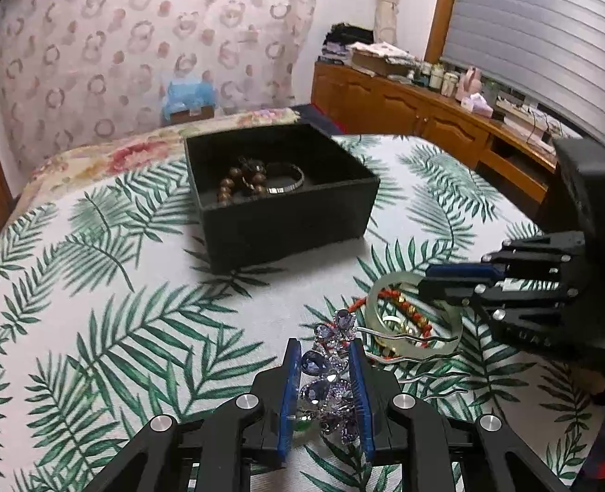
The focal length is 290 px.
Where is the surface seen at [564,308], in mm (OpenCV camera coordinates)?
(143, 30, 104)

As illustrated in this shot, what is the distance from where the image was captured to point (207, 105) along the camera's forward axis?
66.28 inches

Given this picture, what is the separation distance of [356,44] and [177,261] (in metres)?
1.944

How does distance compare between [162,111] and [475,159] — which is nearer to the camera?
[475,159]

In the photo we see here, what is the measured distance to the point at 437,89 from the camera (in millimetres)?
1463

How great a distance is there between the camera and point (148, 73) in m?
1.455

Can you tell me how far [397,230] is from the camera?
252mm

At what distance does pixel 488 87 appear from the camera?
3.899 feet

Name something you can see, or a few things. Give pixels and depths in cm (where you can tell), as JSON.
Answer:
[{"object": "palm-leaf cloth", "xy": [118, 332], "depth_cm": 15.2}, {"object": "silver bangle", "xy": [287, 182]}, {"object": "purple jewelled hair comb", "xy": [326, 378], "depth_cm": 11.4}, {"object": "black box", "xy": [280, 234], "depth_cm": 19.5}]

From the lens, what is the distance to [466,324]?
0.179m

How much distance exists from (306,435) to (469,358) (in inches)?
4.70

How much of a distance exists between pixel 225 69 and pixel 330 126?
1087 mm

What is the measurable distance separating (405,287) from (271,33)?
2.160 meters

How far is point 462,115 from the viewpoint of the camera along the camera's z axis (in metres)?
1.112

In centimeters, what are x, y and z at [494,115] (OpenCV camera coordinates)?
(104.5, -77.6, 121.6)

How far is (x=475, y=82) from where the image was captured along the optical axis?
3.868ft

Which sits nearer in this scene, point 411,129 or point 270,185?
point 270,185

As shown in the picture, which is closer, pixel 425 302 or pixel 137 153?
pixel 425 302
